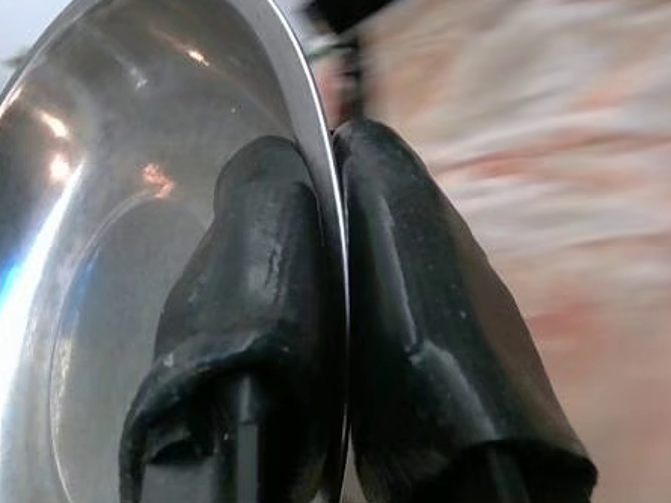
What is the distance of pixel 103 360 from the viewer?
0.18m

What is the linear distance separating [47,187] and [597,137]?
27.3 centimetres

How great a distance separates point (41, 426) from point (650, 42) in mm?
390

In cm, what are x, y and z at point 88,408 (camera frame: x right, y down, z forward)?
(-7.3, 4.6, 17.8)

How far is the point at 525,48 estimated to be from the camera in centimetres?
48.4

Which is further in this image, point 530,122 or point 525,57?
point 525,57

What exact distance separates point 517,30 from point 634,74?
193 mm

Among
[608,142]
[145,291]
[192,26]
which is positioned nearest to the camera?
[192,26]

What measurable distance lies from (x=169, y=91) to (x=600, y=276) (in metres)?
0.18

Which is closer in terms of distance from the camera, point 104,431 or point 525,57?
point 104,431

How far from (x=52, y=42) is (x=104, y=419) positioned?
0.367 feet

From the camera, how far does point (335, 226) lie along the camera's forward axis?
0.07 metres

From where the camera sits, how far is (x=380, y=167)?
76 mm

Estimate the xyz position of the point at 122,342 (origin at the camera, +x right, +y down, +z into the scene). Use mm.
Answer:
(-61, 26, 174)

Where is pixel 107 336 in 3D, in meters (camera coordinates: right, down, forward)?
(-0.068, 0.025, 0.179)

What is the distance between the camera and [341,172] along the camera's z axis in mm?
79

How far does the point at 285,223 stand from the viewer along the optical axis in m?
0.07

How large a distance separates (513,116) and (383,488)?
14.54 inches

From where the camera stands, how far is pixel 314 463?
7.0 cm

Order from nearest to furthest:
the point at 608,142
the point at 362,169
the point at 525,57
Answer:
the point at 362,169 → the point at 608,142 → the point at 525,57

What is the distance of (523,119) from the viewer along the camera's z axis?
0.39 metres

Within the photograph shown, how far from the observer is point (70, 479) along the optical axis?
0.575 ft
